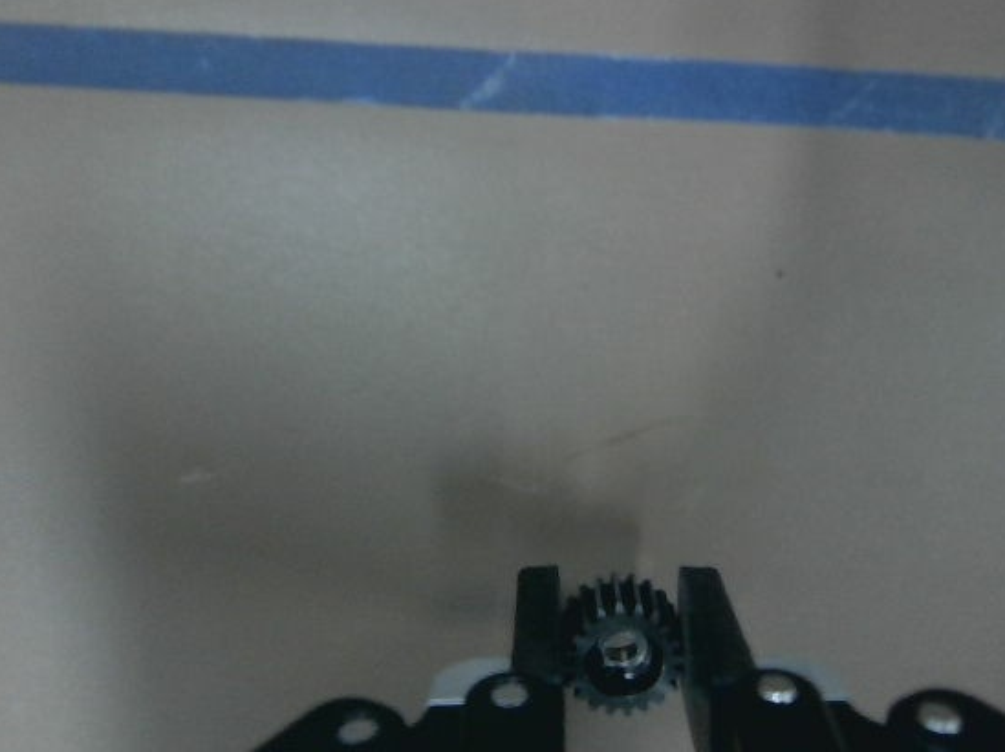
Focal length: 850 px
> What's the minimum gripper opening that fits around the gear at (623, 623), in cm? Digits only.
1.6
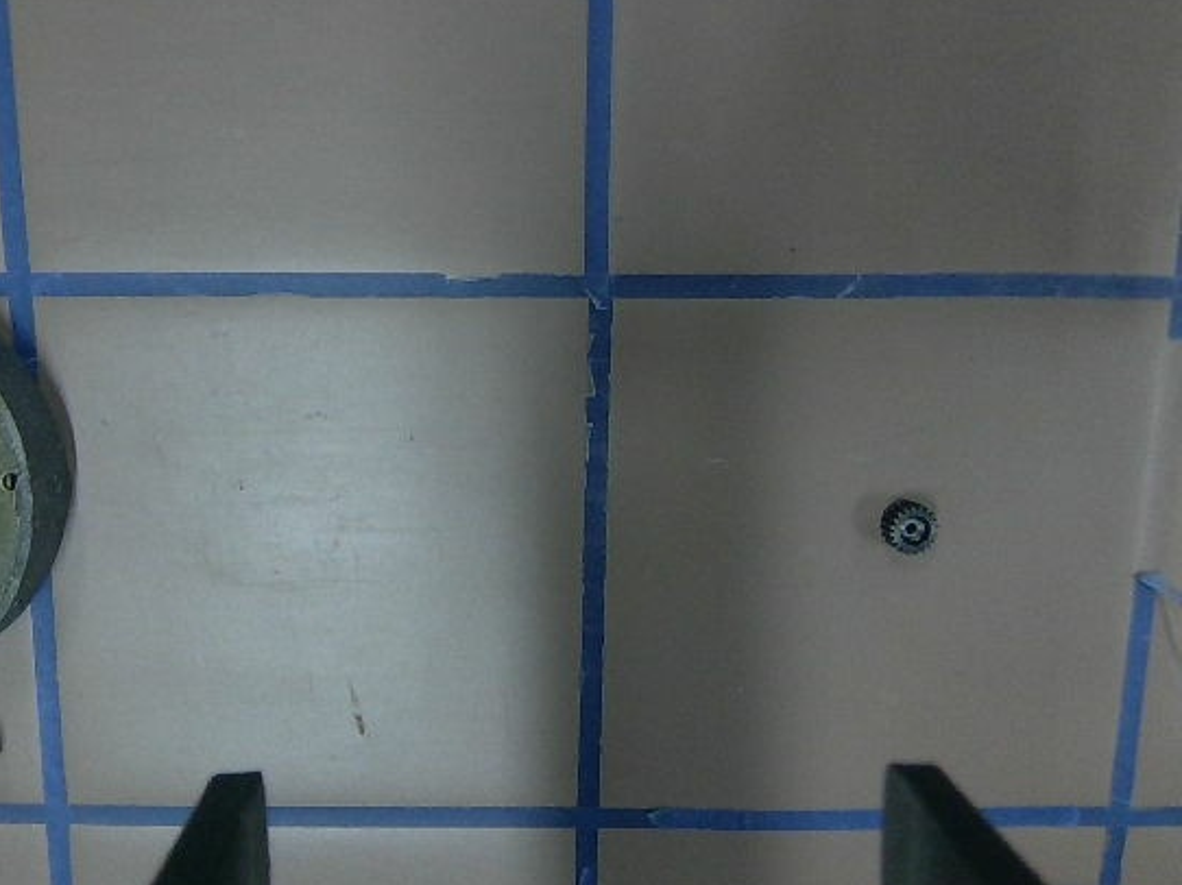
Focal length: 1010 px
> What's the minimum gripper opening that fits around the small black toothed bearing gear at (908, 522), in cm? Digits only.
2.3
